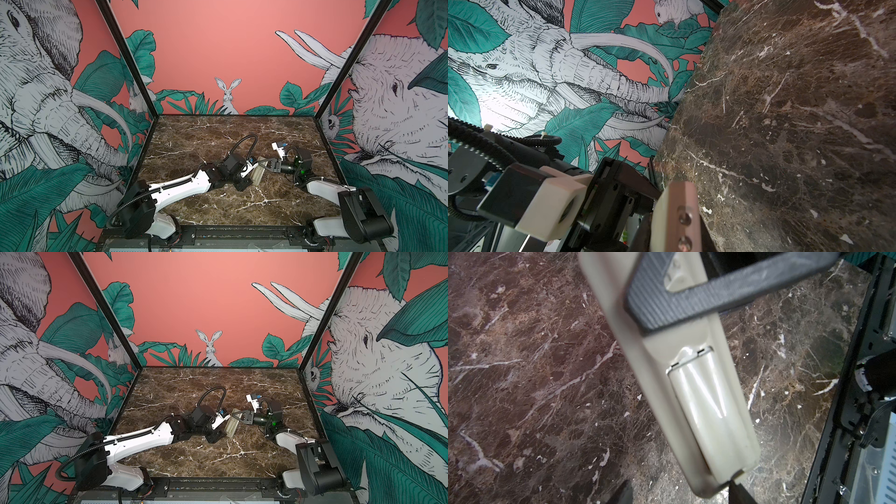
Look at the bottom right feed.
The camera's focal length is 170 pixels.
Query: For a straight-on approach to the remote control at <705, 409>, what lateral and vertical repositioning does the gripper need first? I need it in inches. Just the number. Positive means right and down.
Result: 0.5, -1.8
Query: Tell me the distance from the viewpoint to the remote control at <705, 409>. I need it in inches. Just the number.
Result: 3.1
